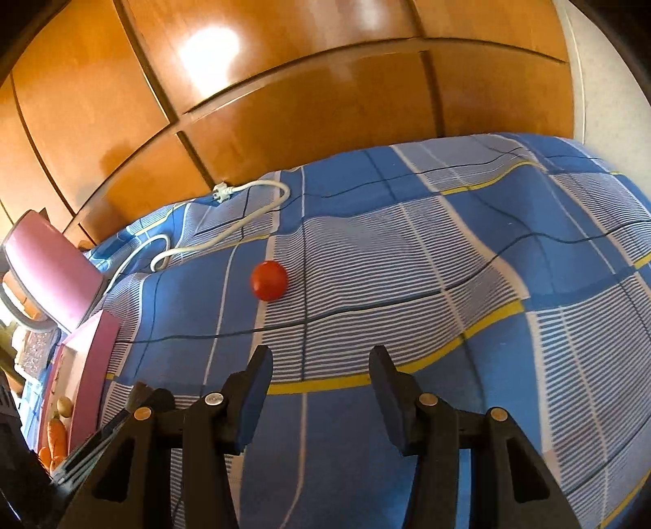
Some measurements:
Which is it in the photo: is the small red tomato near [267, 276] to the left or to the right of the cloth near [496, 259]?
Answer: left
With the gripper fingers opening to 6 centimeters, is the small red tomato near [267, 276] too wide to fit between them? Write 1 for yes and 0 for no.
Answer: 0
